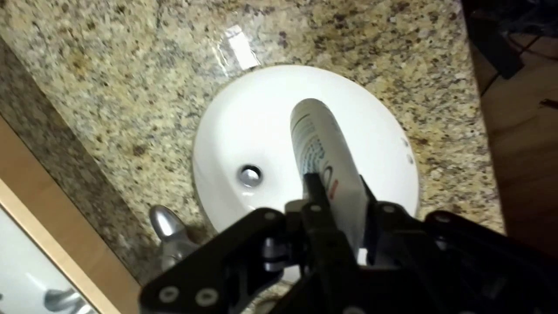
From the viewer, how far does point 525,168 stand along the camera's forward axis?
137.4 centimetres

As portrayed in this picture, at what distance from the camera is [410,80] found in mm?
413

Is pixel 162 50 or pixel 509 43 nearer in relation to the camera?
pixel 162 50

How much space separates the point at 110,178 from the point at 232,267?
0.483m

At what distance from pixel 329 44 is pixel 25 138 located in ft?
1.318

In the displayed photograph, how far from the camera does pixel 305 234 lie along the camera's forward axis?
113 millimetres

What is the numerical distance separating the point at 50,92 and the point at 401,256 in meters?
0.524

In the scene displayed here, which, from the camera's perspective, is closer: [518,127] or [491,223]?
[491,223]

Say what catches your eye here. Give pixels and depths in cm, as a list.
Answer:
- cylinder (320, 140): 17.3 cm
- white sink (244, 131): 46.1 cm

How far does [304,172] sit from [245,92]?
28.3 centimetres

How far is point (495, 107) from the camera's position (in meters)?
1.285

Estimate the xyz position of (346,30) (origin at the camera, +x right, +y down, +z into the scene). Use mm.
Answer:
(82, -157, 392)

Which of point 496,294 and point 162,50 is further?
point 162,50

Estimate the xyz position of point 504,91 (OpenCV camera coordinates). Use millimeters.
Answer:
(882, -264, 1256)

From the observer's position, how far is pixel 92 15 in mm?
407

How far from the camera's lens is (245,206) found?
1.718 feet

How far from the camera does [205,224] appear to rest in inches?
20.93

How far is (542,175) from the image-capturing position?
1378 millimetres
